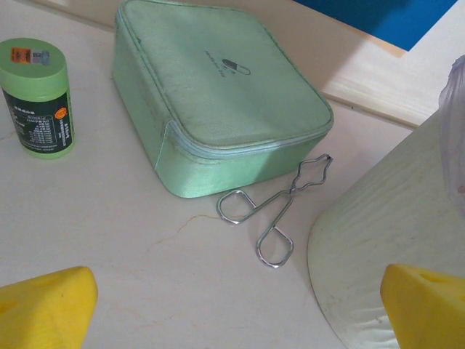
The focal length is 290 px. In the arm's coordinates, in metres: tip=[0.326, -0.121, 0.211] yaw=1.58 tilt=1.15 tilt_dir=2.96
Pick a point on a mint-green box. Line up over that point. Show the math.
Mint-green box: at (227, 115)
Where the gripper would land: (146, 348)
Offset right in the picture: about 0.032 m
Offset up in the picture: about 0.200 m
Picture right, in the arm's axes = (cos(yaw), sin(yaw)) = (cos(1.58), sin(1.58)) = (-0.009, 1.000)
Picture up, in the arm's axes = (-sin(yaw), cos(yaw)) = (-1.000, -0.009)
Move = offset right * picture right + offset up * picture up = 0.032 * (-0.009, 1.000) + 0.200 * (-1.000, -0.009) = (-0.200, 0.030) m
Goal = tip + move = (0.326, -0.121) + (-0.200, 0.030) = (0.126, -0.091) m
Length of the move = sqrt((-0.200)^2 + 0.030^2) = 0.202 m
Lined up to begin with (within 0.02 m)? 0.202 >= 0.02, so no
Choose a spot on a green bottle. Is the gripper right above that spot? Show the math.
Green bottle: at (34, 83)
Where the gripper would land: (146, 348)
Offset right in the picture: about -0.132 m
Offset up in the picture: about 0.162 m
Picture right, in the arm's axes = (cos(yaw), sin(yaw)) = (cos(1.58), sin(1.58)) = (-0.009, 1.000)
Picture up, in the arm's axes = (-sin(yaw), cos(yaw)) = (-1.000, -0.009)
Move = offset right * picture right + offset up * picture up = -0.132 * (-0.009, 1.000) + 0.162 * (-1.000, -0.009) = (-0.161, -0.133) m
Goal = tip + move = (0.326, -0.121) + (-0.161, -0.133) = (0.165, -0.254) m
Length of the move = sqrt((-0.161)^2 + (-0.133)^2) = 0.209 m
Lined up (within 0.02 m)? 0.209 >= 0.02, so no
